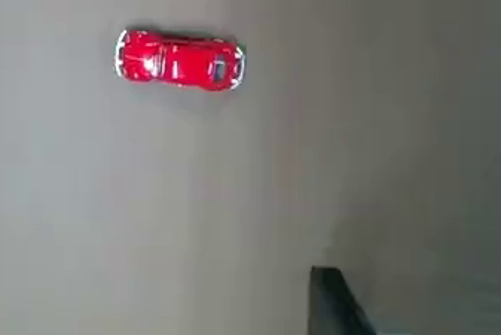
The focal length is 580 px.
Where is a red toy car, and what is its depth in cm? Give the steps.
Location: (208, 64)
Edges: (115, 52), (244, 68)
Size in pixels = √((244 - 115)² + (68 - 52)²) = 130 px
Physical size ≈ 11.9 cm
Depth = focal length × physical size / size in pixels = 580 × 11.9 / 130 = 53.1 cm
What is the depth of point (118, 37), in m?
0.534
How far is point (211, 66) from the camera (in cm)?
50.7
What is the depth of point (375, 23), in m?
0.530
